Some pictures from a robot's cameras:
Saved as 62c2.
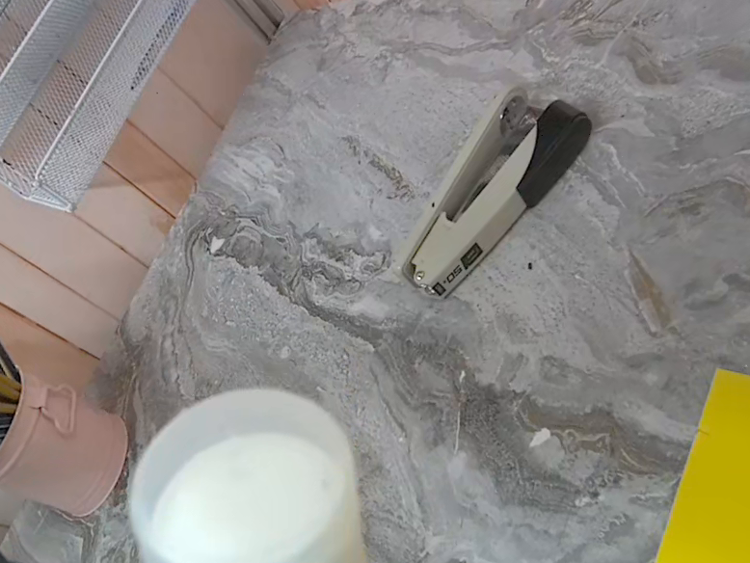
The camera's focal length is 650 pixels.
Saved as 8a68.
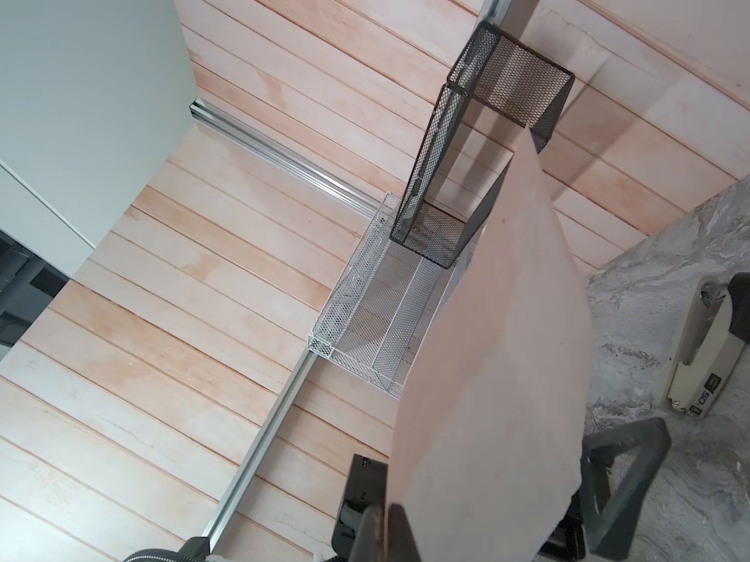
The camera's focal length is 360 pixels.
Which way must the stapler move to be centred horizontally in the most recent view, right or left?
left
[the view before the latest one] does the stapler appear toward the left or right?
right
